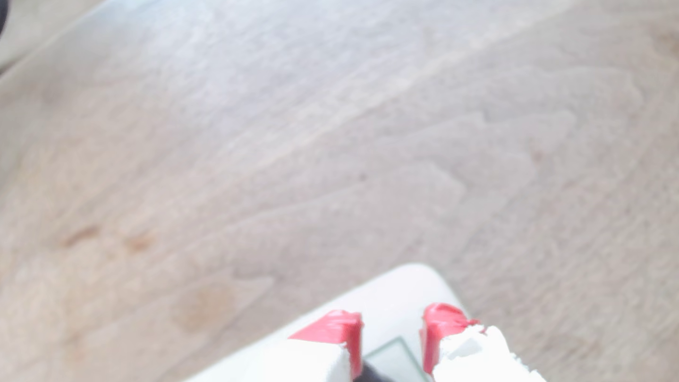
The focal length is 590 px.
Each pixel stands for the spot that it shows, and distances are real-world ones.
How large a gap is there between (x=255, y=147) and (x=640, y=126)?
0.542 feet

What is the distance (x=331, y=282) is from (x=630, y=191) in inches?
4.67

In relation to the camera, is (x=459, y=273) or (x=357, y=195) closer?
(x=459, y=273)

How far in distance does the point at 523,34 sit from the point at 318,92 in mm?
100

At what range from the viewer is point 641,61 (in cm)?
23.3

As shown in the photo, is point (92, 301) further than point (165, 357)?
Yes

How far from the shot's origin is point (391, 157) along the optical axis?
0.758ft

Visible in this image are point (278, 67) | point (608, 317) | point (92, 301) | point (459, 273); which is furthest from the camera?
point (278, 67)

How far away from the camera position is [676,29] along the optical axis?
24.0 centimetres

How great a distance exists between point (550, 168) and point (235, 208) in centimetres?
12.5

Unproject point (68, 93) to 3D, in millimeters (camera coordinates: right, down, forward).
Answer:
(-161, -59, 305)

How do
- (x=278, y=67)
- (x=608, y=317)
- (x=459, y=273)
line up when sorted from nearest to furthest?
(x=608, y=317), (x=459, y=273), (x=278, y=67)

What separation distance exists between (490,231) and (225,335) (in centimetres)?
10.3

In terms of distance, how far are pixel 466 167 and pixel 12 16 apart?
1756 millimetres

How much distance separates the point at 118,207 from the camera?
0.248 meters

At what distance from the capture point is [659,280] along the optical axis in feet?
0.588

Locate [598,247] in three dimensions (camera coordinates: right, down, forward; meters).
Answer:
(0.093, 0.020, 0.192)

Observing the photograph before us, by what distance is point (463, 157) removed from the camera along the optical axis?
22.5 cm

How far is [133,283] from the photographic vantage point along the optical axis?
22.4cm

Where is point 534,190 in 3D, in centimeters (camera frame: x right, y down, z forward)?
(7.3, -0.1, 21.0)

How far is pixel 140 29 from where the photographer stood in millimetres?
320

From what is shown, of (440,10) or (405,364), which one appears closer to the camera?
(405,364)

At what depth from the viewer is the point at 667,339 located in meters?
0.167
